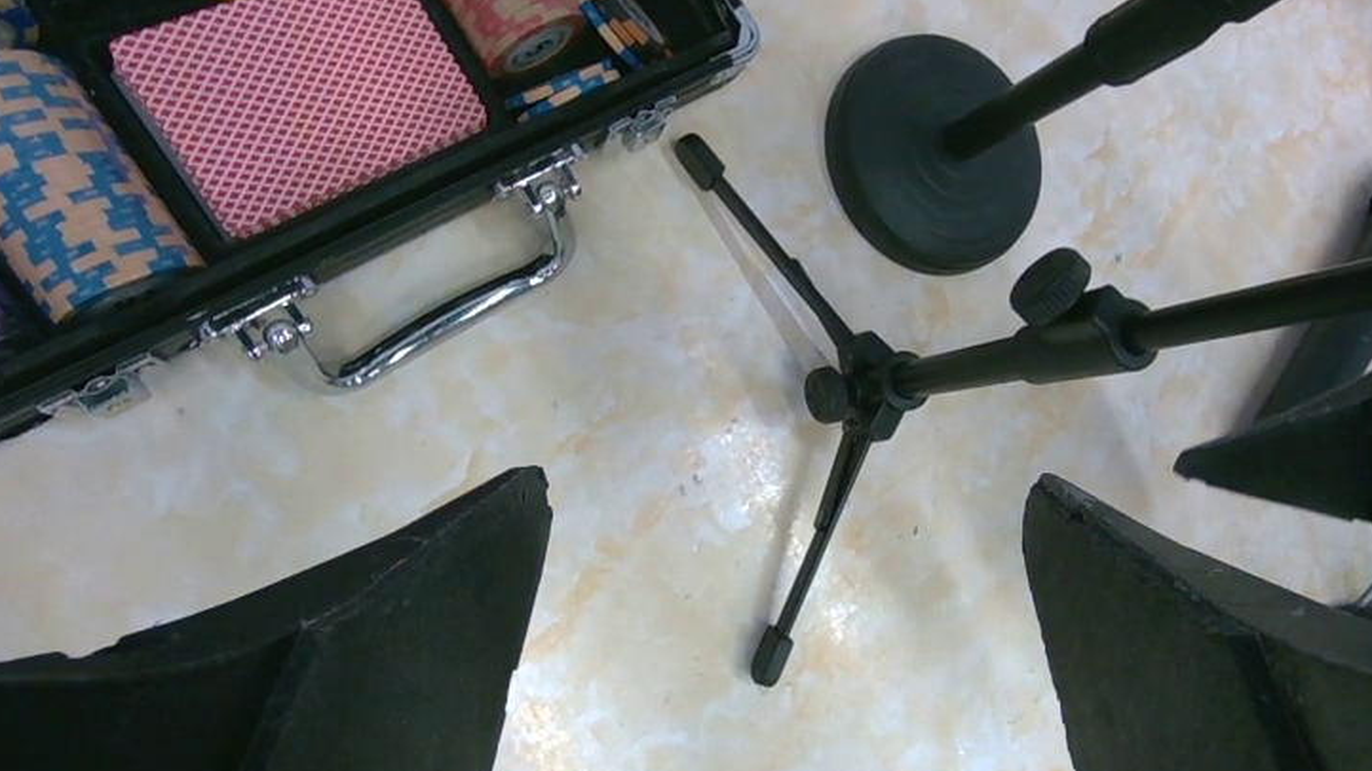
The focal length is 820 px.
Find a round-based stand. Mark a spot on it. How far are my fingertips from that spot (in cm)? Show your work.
Where the fingertips would meet: at (777, 496), depth ≈ 14.9 cm
Round-based stand: at (939, 207), depth ≈ 36.2 cm
Ahead = object depth - fingertip depth = 36.2 - 14.9 = 21.3 cm
Right of the fingertips ≈ 7.2 cm
Down from the fingertips ≈ -9.9 cm
Total distance = sqrt(ahead^2 + right^2 + down^2) = sqrt(21.3^2 + 7.2^2 + (-9.9)^2) = 24.6 cm
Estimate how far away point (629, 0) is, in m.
0.302
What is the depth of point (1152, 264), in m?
0.434
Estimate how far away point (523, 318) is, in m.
0.303
